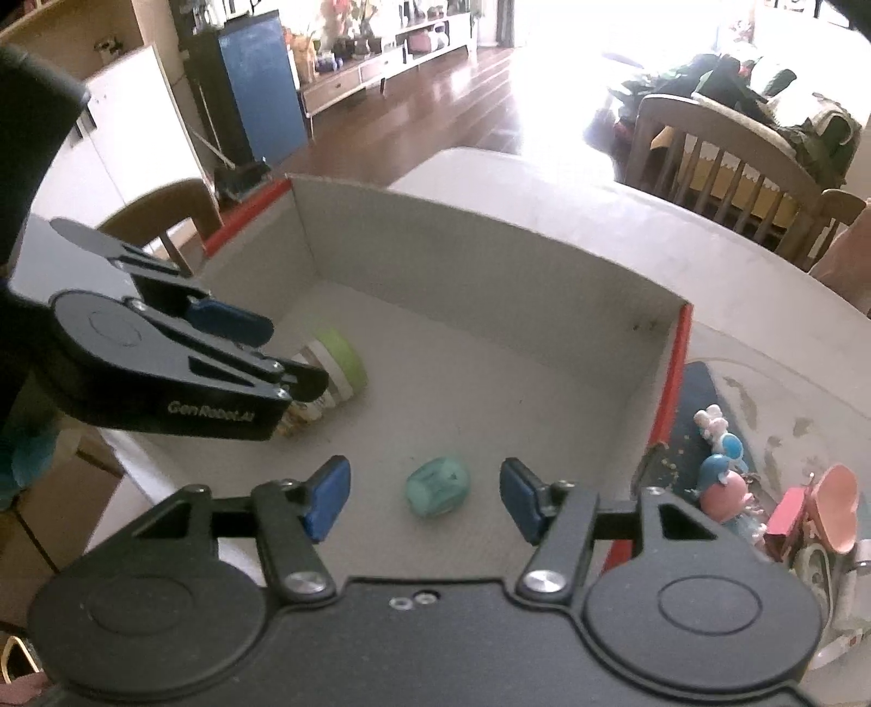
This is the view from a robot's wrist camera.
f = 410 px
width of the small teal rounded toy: 4.0 cm
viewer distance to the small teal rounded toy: 22.5 cm
